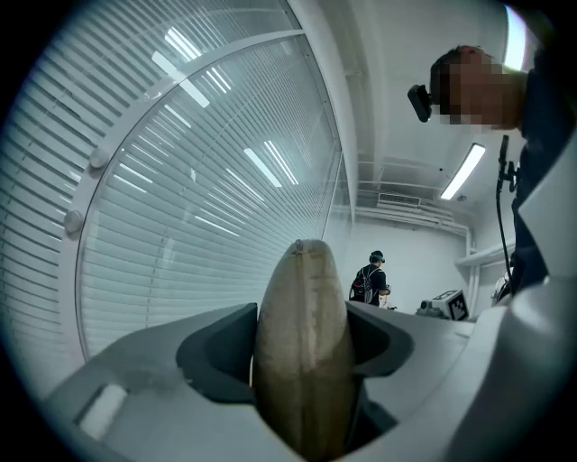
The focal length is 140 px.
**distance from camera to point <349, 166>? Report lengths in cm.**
approximately 169 cm

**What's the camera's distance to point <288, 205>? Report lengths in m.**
approximately 0.61 m

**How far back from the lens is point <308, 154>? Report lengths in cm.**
approximately 71 cm

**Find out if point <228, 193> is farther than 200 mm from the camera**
yep

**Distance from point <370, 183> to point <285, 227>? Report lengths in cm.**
approximately 302 cm

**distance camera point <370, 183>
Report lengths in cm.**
approximately 276 cm

